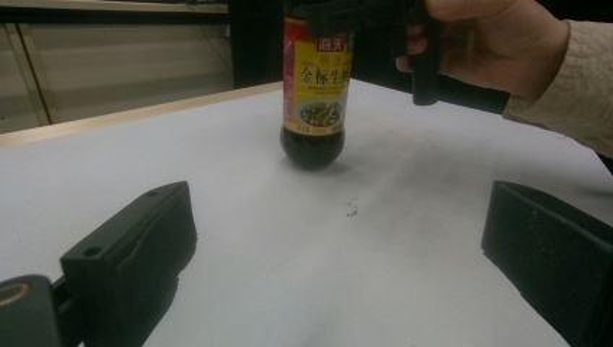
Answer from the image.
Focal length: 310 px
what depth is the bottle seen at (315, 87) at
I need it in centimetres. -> 26.6 cm
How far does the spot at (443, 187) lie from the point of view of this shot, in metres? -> 0.317 m
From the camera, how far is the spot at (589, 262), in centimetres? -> 6.3 cm
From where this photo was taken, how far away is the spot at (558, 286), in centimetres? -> 7.0 cm
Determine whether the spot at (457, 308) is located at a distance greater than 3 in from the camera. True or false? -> true
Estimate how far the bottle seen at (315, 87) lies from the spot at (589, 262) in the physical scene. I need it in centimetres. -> 22.8 cm
